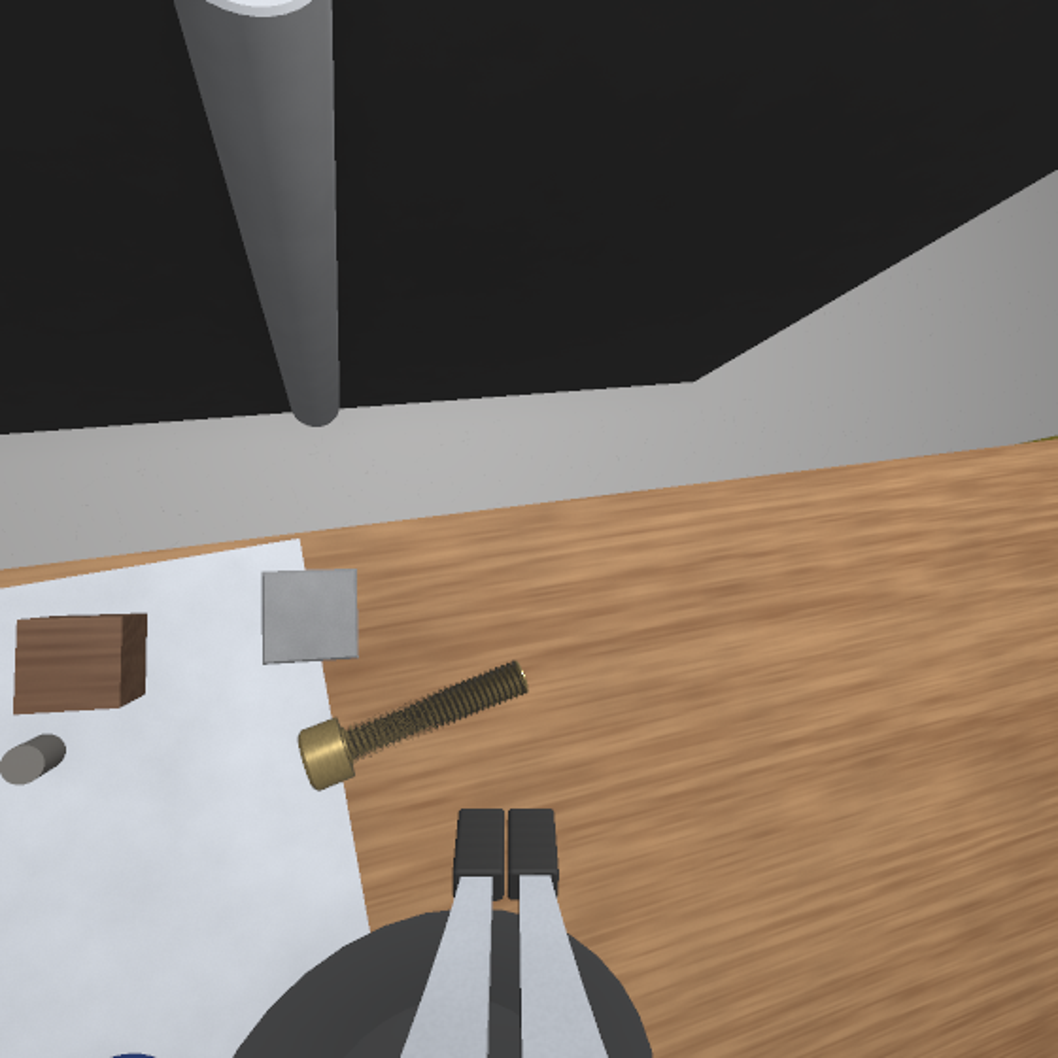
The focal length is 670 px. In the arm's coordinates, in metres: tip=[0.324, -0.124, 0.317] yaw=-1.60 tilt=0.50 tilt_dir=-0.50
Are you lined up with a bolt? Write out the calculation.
Bolt: pixel (341, 745)
Spot straight below the gripper: (406, 678)
Error right in the image ≈ -0.034 m
Error up in the image ≈ -0.027 m
Image right, in the arm's axes = (cos(yaw), sin(yaw)) = (cos(-1.60), sin(-1.60)) = (-0.029, -1.000)
Image up, in the arm's axes = (-sin(yaw), cos(yaw)) = (1.000, -0.029)
Move = error right × image right + error up × image up = -0.034 × (-0.029, -1.000) + (-0.027) × (1.000, -0.029) = (-0.026, 0.035) m
Target = tip + move = (0.324, -0.124) + (-0.026, 0.035) = (0.298, -0.089) m
Distance to move = √((-0.026)² + 0.035²) = 0.044 m
Lined up (within 0.02 m)? 0.044 ≥ 0.02, so no
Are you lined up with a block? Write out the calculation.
Block: pixel (80, 662)
Spot straight below the gripper: (406, 678)
Error right in the image ≈ -0.144 m
Error up in the image ≈ 0.017 m
Image right, in the arm's axes = (cos(yaw), sin(yaw)) = (cos(-1.60), sin(-1.60)) = (-0.029, -1.000)
Image up, in the arm's axes = (-sin(yaw), cos(yaw)) = (1.000, -0.029)
Move = error right × image right + error up × image up = -0.144 × (-0.029, -1.000) + 0.017 × (1.000, -0.029) = (0.021, 0.144) m
Target = tip + move = (0.324, -0.124) + (0.021, 0.144) = (0.345, 0.020) m
Distance to move = √(0.021² + 0.144²) = 0.146 m
Lined up (within 0.02 m)? 0.146 ≥ 0.02, so no
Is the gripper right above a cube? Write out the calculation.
Cube: pixel (308, 614)
Spot straight below the gripper: (406, 678)
Error right in the image ≈ -0.050 m
Error up in the image ≈ 0.037 m
Image right, in the arm's axes = (cos(yaw), sin(yaw)) = (cos(-1.60), sin(-1.60)) = (-0.029, -1.000)
Image up, in the arm's axes = (-sin(yaw), cos(yaw)) = (1.000, -0.029)
Move = error right × image right + error up × image up = -0.050 × (-0.029, -1.000) + 0.037 × (1.000, -0.029) = (0.038, 0.049) m
Target = tip + move = (0.324, -0.124) + (0.038, 0.049) = (0.362, -0.075) m
Distance to move = √(0.038² + 0.049²) = 0.062 m
Lined up (within 0.02 m)? 0.062 ≥ 0.02, so no
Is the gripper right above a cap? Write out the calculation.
Cap: pixel (33, 758)
Spot straight below the gripper: (406, 678)
Error right in the image ≈ -0.164 m
Error up in the image ≈ -0.026 m
Image right, in the arm's axes = (cos(yaw), sin(yaw)) = (cos(-1.60), sin(-1.60)) = (-0.029, -1.000)
Image up, in the arm's axes = (-sin(yaw), cos(yaw)) = (1.000, -0.029)
Move = error right × image right + error up × image up = -0.164 × (-0.029, -1.000) + (-0.026) × (1.000, -0.029) = (-0.021, 0.165) m
Target = tip + move = (0.324, -0.124) + (-0.021, 0.165) = (0.303, 0.041) m
Distance to move = √((-0.021)² + 0.165²) = 0.166 m
Lined up (within 0.02 m)? 0.166 ≥ 0.02, so no
